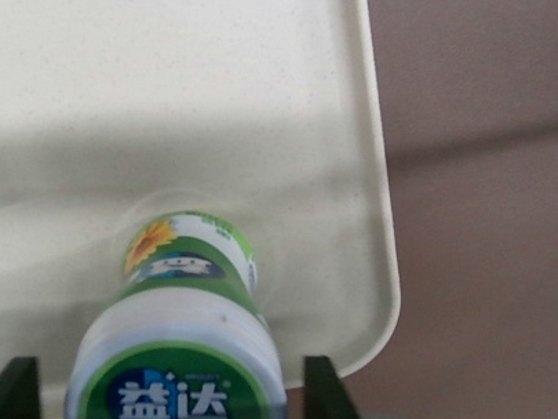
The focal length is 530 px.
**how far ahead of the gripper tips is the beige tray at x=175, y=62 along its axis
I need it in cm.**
4.0 cm

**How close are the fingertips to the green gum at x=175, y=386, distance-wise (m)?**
0.035 m

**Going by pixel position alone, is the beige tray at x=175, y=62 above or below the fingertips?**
above

